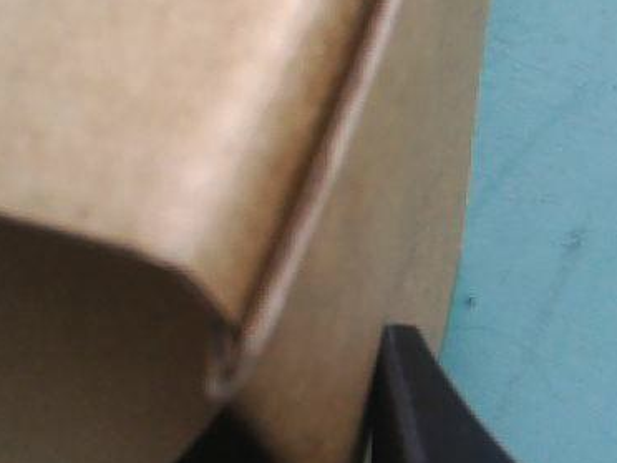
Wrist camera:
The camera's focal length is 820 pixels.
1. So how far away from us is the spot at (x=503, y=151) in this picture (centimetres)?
26.2
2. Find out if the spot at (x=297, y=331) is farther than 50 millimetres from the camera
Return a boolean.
True
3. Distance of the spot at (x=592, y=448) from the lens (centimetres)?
22.6
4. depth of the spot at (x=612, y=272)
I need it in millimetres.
242
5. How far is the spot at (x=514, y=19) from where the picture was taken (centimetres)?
28.0
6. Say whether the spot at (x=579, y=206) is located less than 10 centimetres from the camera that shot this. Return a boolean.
False
